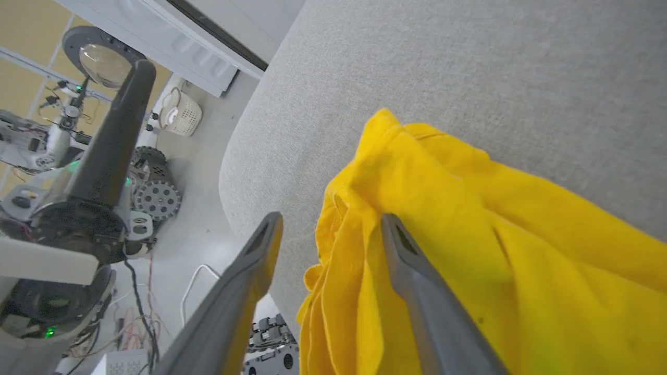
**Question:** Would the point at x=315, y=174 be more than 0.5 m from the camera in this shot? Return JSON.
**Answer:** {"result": false}

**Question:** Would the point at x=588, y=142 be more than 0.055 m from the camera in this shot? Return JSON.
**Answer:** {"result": true}

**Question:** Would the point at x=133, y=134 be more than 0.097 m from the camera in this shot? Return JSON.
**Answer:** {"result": true}

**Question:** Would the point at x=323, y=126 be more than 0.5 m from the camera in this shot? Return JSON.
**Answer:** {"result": false}

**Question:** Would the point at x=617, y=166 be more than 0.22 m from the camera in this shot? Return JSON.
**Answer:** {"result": false}

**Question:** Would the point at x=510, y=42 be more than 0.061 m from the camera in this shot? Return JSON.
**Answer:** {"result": true}

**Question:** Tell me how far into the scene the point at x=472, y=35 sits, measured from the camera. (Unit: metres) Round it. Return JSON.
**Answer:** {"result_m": 0.16}

